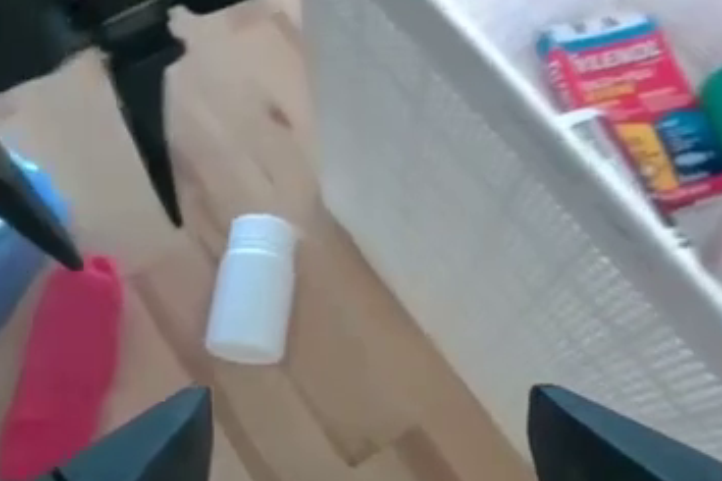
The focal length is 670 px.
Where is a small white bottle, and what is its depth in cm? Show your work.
Pixel: (258, 268)
Opposite edges: (242, 361), (266, 214)
Size in the image = sqrt((266 - 242)^2 + (361 - 214)^2) = 149 px
True size ≈ 8.1 cm
Distance from the camera = focal length * true size / size in the image = 670 * 8.1 / 149 = 36.4 cm
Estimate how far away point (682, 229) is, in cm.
35.7
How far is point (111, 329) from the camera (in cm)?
34.9
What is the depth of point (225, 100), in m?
0.413
